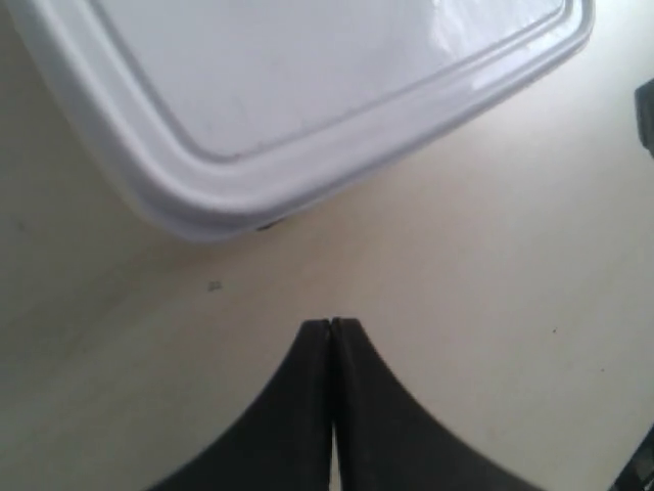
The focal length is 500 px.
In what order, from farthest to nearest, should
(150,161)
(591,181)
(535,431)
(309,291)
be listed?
(591,181) → (535,431) → (309,291) → (150,161)

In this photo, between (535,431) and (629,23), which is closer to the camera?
(535,431)

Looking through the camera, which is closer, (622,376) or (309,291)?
(309,291)

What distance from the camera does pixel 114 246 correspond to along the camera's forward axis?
16.5cm

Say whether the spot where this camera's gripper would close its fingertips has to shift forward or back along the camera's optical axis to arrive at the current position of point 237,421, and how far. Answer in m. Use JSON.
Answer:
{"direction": "back", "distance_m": 0.044}

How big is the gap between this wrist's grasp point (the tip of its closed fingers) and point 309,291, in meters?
0.073

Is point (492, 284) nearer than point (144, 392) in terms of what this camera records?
No

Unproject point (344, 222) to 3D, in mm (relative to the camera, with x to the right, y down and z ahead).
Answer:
(8, 0, 203)

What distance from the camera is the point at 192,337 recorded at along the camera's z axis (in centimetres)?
17.2

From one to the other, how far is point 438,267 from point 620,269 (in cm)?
11.9

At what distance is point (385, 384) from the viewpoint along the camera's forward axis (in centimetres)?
8.6

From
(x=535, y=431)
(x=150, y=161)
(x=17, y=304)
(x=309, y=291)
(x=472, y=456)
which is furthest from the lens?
(x=535, y=431)

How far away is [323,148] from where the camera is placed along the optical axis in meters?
0.139

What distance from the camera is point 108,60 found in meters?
0.114

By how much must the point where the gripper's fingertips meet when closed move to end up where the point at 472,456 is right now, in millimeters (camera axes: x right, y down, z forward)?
(17, -2, -54)

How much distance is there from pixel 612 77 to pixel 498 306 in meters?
0.160

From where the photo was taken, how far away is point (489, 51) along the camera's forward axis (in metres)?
0.172

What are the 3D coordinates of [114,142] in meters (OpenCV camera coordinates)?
(-0.047, -0.018, 0.114)

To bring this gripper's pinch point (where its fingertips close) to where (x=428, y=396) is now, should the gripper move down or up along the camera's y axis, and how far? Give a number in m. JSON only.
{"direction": "down", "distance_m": 0.040}

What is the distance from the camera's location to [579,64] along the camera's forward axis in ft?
0.921

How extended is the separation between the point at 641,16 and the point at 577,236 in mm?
157

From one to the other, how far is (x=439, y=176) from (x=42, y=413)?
174 millimetres

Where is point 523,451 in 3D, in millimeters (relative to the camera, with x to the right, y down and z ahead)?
(88, 101, 225)

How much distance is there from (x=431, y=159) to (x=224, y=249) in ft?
0.340

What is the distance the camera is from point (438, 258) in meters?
0.221

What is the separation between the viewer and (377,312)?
20.4cm
